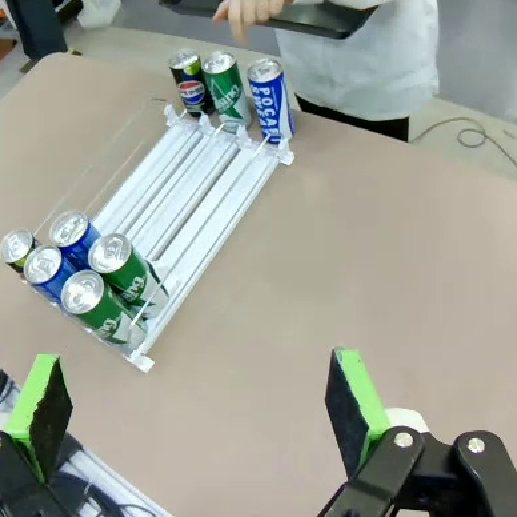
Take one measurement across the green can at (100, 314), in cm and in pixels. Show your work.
Actual size ≈ 4.5 cm
Edges: (89, 325), (118, 297)
Apparent size = sqrt((118 - 89)^2 + (325 - 297)^2) = 40 px
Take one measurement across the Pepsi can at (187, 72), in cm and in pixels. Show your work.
Actual size ≈ 10.9 cm
Edges: (180, 51), (201, 112)
Apparent size = sqrt((201 - 180)^2 + (112 - 51)^2) = 65 px
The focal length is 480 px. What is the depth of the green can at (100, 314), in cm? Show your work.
Depth = focal length * actual size / apparent size = 480 * 4.5 / 40 = 54.0 cm
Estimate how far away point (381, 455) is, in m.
0.084
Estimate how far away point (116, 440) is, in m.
0.541
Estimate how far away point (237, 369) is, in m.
0.557
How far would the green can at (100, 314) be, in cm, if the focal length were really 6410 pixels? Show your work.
Depth = focal length * actual size / apparent size = 6410 * 4.5 / 40 = 721.1 cm
